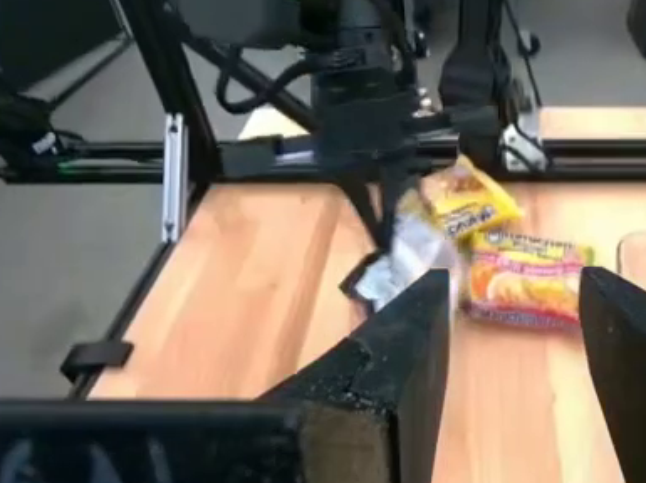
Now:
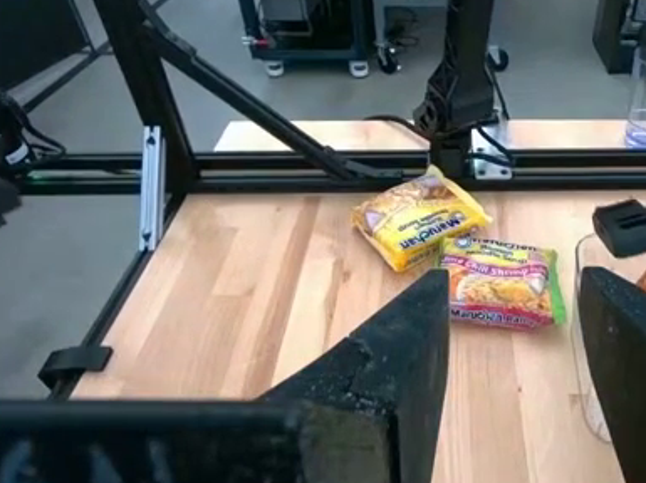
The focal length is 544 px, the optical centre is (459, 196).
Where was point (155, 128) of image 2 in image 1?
[177, 115]
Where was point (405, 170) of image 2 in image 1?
[433, 160]
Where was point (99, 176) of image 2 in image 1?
[126, 165]
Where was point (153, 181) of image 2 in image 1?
[175, 171]
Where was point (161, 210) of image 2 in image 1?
[184, 200]
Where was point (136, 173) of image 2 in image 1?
[160, 162]
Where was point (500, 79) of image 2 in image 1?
[533, 65]
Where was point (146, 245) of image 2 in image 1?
[169, 236]
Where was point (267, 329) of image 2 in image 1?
[290, 326]
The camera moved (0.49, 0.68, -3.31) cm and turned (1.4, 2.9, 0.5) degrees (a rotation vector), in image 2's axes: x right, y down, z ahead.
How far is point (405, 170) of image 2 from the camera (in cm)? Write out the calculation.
Match in image 1: (433, 160)
Lens distortion: small
With the camera's turn undone = (433, 160) rotated by (-1.4, -2.9, -0.5) degrees = (405, 174)
Parallax in y = 174 − 170 = 4 px, too small to triangulate
Depth by eye ≈ 75.0 cm
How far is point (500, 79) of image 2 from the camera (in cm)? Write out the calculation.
Match in image 1: (533, 65)
Lens distortion: small
With the camera's turn undone = (533, 65) rotated by (-1.4, -2.9, -0.5) degrees = (504, 79)
Parallax in x = 504 − 500 = 4 px, too small to triangulate
Depth by eye ≈ 279.9 cm
